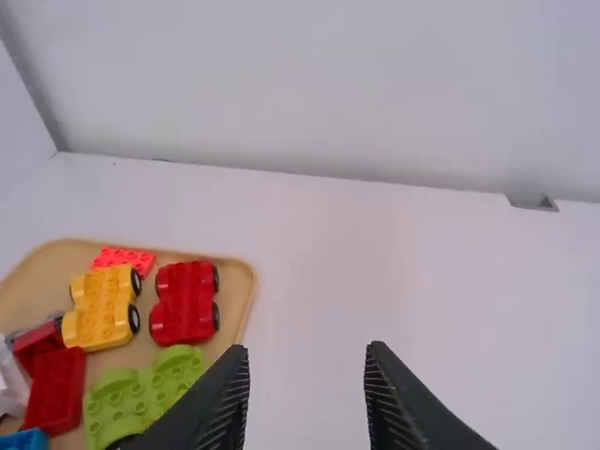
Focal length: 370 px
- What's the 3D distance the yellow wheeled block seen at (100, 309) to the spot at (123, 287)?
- 2.9 cm
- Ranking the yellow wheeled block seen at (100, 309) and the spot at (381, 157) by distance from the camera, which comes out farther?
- The spot at (381, 157)
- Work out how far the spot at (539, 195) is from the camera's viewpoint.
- 56.4 cm
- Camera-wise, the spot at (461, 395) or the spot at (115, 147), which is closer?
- The spot at (461, 395)
